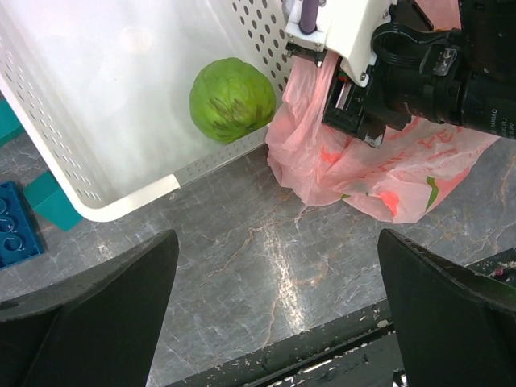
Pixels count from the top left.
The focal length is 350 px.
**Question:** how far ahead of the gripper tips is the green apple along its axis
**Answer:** About 154 millimetres, forward only.

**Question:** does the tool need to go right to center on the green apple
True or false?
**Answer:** false

